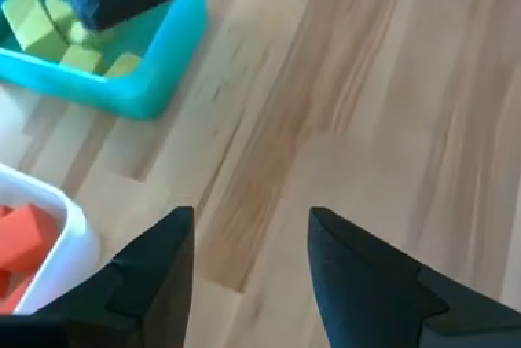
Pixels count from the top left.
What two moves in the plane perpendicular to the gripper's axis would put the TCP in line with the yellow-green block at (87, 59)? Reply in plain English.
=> Jog 11 cm left and 1 cm up.
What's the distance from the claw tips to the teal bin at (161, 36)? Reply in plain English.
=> Around 20 cm to the teal bin at (161, 36).
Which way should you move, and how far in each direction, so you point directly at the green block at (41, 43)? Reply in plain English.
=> Move the gripper 15 cm left and 2 cm up.
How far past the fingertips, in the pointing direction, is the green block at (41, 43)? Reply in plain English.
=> 25 cm more.
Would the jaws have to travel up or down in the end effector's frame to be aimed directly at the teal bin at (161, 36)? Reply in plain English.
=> For pointing at the teal bin at (161, 36), the required vertical shift in gripper coordinates is up.
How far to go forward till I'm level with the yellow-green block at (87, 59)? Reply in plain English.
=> It's 23 cm.
